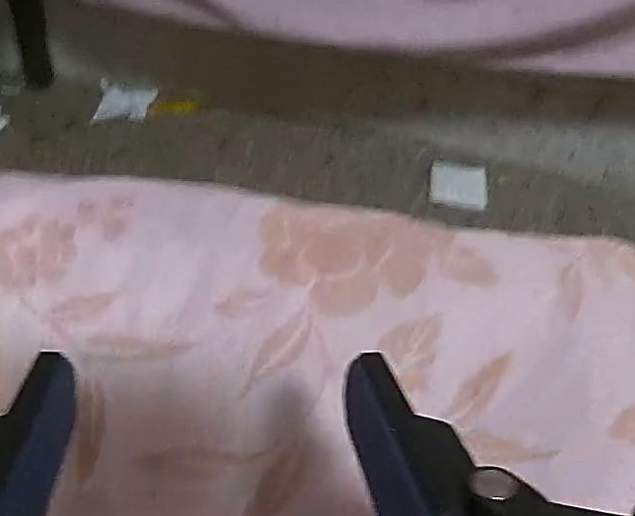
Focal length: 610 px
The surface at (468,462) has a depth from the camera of 8.9 centimetres.
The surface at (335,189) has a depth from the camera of 98.2 centimetres.
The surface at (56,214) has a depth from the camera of 20.4 centimetres.
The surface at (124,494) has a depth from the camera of 14.5 centimetres.
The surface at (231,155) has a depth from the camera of 103.2 centimetres.
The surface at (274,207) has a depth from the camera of 20.8 centimetres.
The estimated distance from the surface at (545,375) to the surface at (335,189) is 83.4 centimetres.
